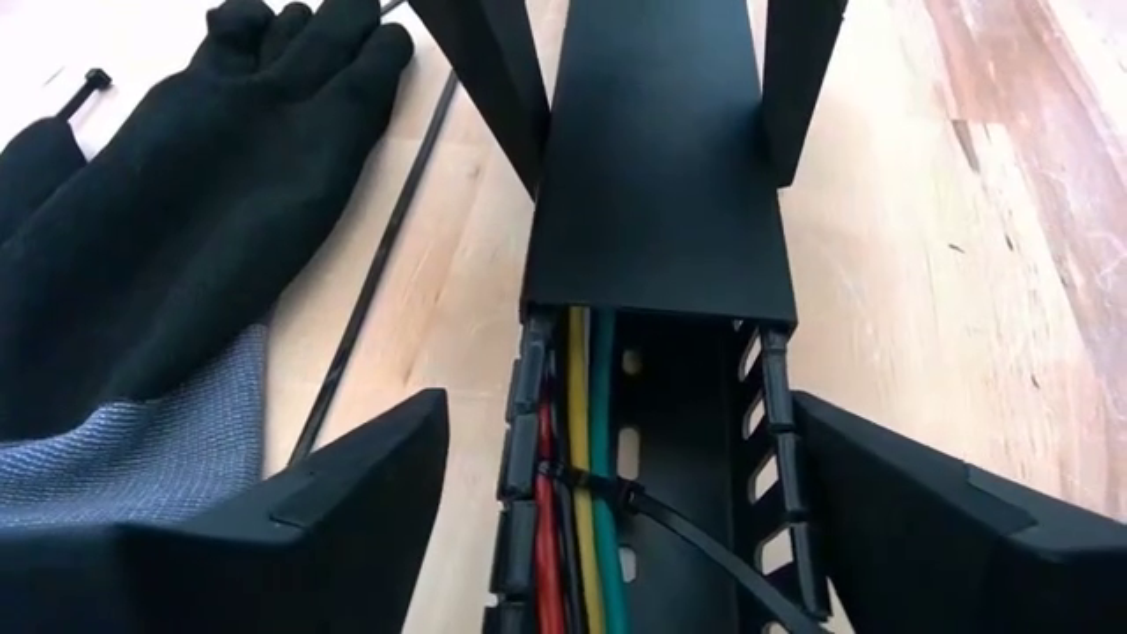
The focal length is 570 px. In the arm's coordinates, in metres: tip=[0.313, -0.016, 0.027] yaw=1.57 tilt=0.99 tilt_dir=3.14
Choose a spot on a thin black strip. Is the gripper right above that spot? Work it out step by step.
Thin black strip: at (608, 485)
Spot straight below the gripper: (619, 435)
Gap right in the picture ≈ -0.003 m
Gap up in the picture ≈ -0.010 m
Picture right, in the arm's axes = (cos(yaw), sin(yaw)) = (cos(1.57), sin(1.57)) = (0.001, 1.000)
Picture up, in the arm's axes = (-sin(yaw), cos(yaw)) = (-1.000, 0.001)
Move = gap right * picture right + gap up * picture up = -0.003 * (0.001, 1.000) + (-0.010) * (-1.000, 0.001) = (0.010, -0.003) m
New position = tip + move = (0.313, -0.016) + (0.010, -0.003) = (0.323, -0.019) m
Distance to move = sqrt(0.010^2 + (-0.003)^2) = 0.010 m
Lined up (within 0.02 m)? 0.010 < 0.02, so yes
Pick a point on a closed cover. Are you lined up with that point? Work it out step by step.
Closed cover: at (661, 194)
Spot straight below the gripper: (619, 435)
Gap right in the picture ≈ 0.008 m
Gap up in the picture ≈ 0.039 m
Picture right, in the arm's axes = (cos(yaw), sin(yaw)) = (cos(1.57), sin(1.57)) = (0.001, 1.000)
Picture up, in the arm's axes = (-sin(yaw), cos(yaw)) = (-1.000, 0.001)
Move = gap right * picture right + gap up * picture up = 0.008 * (0.001, 1.000) + 0.039 * (-1.000, 0.001) = (-0.039, 0.008) m
New position = tip + move = (0.313, -0.016) + (-0.039, 0.008) = (0.274, -0.008) m
Distance to move = sqrt((-0.039)^2 + 0.008^2) = 0.040 m
Lined up (within 0.02 m)? 0.040 >= 0.02, so no
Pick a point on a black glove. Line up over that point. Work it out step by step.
Black glove: at (159, 265)
Spot straight below the gripper: (619, 435)
Gap right in the picture ≈ -0.123 m
Gap up in the picture ≈ 0.055 m
Picture right, in the arm's axes = (cos(yaw), sin(yaw)) = (cos(1.57), sin(1.57)) = (0.001, 1.000)
Picture up, in the arm's axes = (-sin(yaw), cos(yaw)) = (-1.000, 0.001)
Move = gap right * picture right + gap up * picture up = -0.123 * (0.001, 1.000) + 0.055 * (-1.000, 0.001) = (-0.055, -0.123) m
New position = tip + move = (0.313, -0.016) + (-0.055, -0.123) = (0.258, -0.139) m
Distance to move = sqrt((-0.055)^2 + (-0.123)^2) = 0.135 m
Already lined up (within 0.02 m)? 0.135 >= 0.02, so no
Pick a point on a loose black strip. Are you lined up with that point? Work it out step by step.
Loose black strip: at (379, 265)
Spot straight below the gripper: (619, 435)
Gap right in the picture ≈ -0.066 m
Gap up in the picture ≈ 0.063 m
Picture right, in the arm's axes = (cos(yaw), sin(yaw)) = (cos(1.57), sin(1.57)) = (0.001, 1.000)
Picture up, in the arm's axes = (-sin(yaw), cos(yaw)) = (-1.000, 0.001)
Move = gap right * picture right + gap up * picture up = -0.066 * (0.001, 1.000) + 0.063 * (-1.000, 0.001) = (-0.063, -0.066) m
New position = tip + move = (0.313, -0.016) + (-0.063, -0.066) = (0.250, -0.082) m
Distance to move = sqrt((-0.063)^2 + (-0.066)^2) = 0.091 m
Lined up (within 0.02 m)? 0.091 >= 0.02, so no
